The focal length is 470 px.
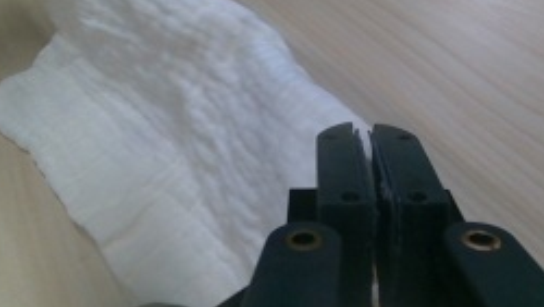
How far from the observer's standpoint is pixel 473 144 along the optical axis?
225 mm

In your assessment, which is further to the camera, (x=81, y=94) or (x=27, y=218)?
(x=81, y=94)

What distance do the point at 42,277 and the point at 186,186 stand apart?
75 millimetres

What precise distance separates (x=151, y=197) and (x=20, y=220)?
0.229 ft

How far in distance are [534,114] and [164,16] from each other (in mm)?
189

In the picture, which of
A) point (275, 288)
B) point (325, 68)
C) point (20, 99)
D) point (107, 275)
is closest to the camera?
point (275, 288)

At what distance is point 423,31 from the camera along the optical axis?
0.281 metres

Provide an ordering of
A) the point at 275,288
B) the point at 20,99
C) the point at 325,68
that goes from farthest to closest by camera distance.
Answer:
1. the point at 20,99
2. the point at 325,68
3. the point at 275,288

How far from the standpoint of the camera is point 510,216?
0.654 ft

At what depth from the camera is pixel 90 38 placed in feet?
0.883

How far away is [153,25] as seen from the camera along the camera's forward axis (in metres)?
0.230

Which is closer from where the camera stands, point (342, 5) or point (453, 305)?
point (453, 305)

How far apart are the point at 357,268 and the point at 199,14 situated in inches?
6.56

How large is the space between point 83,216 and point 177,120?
0.065 metres

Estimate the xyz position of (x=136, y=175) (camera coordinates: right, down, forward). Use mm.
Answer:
(-68, 11, 249)

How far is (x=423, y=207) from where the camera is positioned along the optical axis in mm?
74

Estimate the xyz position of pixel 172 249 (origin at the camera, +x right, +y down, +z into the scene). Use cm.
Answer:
(-4.3, 4.3, 21.9)

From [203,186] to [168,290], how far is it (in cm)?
4.8

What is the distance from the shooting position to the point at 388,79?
10.34 inches

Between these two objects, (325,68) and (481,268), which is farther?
(325,68)

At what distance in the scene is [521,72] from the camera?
9.69 inches

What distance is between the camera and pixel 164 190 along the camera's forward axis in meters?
0.238

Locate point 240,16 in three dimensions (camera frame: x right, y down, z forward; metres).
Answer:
(-0.014, -0.061, 0.212)
